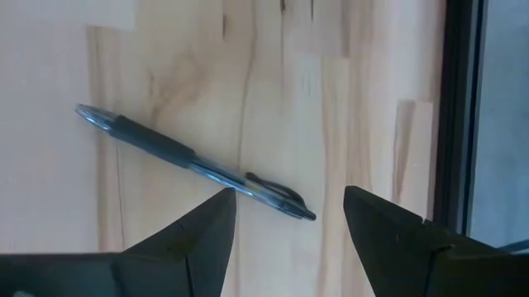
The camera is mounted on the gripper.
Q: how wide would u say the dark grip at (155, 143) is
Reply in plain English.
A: About 1.0cm, judging by the image.
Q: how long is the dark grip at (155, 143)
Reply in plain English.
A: About 4.1cm, I think.
